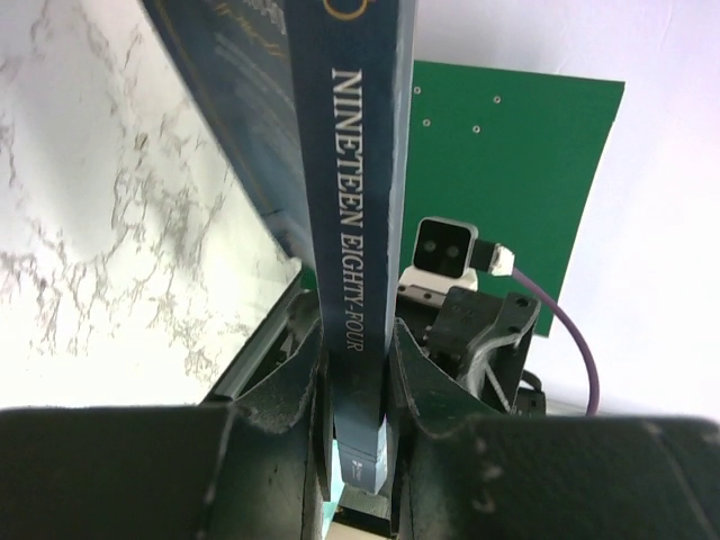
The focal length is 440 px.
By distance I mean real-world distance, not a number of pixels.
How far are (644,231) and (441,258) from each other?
443 millimetres

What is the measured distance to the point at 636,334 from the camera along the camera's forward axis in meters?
0.704

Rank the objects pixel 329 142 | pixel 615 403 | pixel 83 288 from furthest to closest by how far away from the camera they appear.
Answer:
pixel 615 403 > pixel 83 288 > pixel 329 142

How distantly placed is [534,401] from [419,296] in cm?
11.9

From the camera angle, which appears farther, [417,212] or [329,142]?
[417,212]

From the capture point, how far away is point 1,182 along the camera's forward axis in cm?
18.2

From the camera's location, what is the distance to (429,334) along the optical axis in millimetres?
286

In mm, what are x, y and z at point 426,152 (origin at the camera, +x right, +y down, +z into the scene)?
(66, -131, 483)

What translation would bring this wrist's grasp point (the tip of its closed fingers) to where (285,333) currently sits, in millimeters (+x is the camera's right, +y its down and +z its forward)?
(-96, 55, 378)

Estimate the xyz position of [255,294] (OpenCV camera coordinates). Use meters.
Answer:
(-0.113, 0.023, 0.451)

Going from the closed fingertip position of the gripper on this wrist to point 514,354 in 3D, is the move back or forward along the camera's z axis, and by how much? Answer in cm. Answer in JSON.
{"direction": "forward", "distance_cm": 11.8}

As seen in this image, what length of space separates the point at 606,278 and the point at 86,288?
673mm

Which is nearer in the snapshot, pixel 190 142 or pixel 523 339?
pixel 523 339

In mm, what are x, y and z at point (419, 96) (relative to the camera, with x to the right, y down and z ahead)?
(55, -186, 465)

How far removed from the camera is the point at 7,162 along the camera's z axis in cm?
18.3

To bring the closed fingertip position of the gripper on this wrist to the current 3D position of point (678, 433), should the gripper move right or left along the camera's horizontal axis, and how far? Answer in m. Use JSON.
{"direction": "right", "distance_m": 0.025}

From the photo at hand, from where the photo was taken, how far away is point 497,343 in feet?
0.761

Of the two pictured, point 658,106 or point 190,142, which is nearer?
point 190,142

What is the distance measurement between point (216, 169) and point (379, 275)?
28.5 centimetres

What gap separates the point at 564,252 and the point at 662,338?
1.149 feet

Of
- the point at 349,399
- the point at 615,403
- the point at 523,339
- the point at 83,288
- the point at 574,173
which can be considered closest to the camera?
the point at 349,399

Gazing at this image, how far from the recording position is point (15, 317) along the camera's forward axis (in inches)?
7.83

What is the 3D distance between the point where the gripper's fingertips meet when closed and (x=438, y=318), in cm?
15.2

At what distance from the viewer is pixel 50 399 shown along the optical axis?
226 millimetres

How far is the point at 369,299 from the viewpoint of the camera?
0.096 metres

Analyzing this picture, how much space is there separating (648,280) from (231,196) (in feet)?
2.004

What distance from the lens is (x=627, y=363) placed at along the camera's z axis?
73.6 cm
